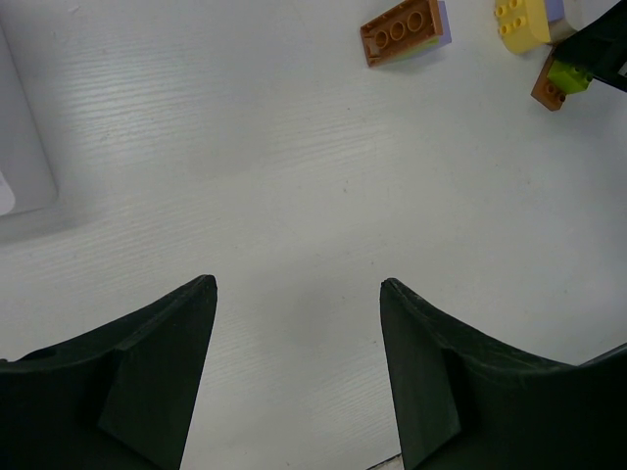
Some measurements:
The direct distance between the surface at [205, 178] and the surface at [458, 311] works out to 26.3 centimeters.
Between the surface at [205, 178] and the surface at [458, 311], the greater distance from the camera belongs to the surface at [458, 311].
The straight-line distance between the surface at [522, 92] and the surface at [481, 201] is 11.0 centimeters.
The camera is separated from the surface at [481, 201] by 36.0 centimeters.
